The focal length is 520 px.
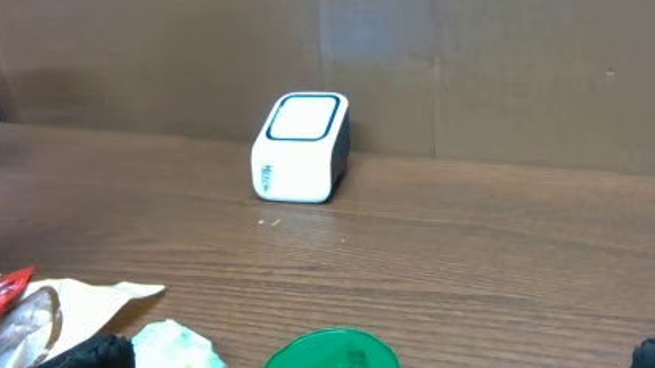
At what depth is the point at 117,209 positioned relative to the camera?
603 mm

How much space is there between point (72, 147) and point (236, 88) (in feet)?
0.88

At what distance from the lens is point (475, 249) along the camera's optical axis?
453 millimetres

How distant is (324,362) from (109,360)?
0.530 ft

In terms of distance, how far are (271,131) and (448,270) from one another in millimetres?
258

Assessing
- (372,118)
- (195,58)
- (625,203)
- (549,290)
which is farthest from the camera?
(195,58)

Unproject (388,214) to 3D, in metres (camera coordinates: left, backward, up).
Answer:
(-0.063, -0.527, -0.031)

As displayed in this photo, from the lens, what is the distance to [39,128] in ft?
3.02

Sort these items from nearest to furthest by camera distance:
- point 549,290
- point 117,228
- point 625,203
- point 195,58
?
1. point 549,290
2. point 625,203
3. point 117,228
4. point 195,58

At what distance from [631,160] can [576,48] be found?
142 millimetres

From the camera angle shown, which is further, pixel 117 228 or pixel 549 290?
pixel 117 228

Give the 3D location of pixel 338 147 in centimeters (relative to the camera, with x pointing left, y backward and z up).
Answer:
(-1.4, -57.5, 4.1)

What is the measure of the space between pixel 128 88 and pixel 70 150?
5.01 inches

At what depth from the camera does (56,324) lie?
1.266 feet

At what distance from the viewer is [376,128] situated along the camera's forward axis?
2.202ft

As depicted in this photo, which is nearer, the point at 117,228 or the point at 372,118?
the point at 117,228

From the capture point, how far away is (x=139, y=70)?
2.681ft

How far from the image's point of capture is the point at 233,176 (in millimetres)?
656

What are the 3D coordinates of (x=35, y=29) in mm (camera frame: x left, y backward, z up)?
(470, -885, 252)

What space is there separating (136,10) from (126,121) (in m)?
0.19

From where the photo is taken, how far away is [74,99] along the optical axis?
914 millimetres

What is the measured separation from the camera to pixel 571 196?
0.52 m
